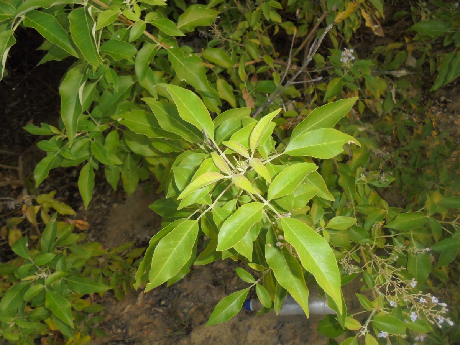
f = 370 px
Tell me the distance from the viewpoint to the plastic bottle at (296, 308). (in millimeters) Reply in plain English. Along the camera's viewing axis, the plastic bottle at (296, 308) is 886 mm out.
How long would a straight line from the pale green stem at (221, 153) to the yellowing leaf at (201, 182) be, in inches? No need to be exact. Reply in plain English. Between the pale green stem at (221, 153) and the yellowing leaf at (201, 182), the distance is 2 in.
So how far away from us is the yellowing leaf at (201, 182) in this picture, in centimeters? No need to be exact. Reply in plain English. The yellowing leaf at (201, 182) has a depth from the camera of 34 cm.
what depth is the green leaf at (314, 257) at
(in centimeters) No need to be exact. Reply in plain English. From the viewpoint of this photo, the green leaf at (314, 257) is 33 cm away.
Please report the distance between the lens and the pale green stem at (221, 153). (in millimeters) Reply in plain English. The pale green stem at (221, 153) appears at a camera distance of 383 mm.
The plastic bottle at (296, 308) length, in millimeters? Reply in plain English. Tip to tip, the plastic bottle at (296, 308) measures about 215 mm.
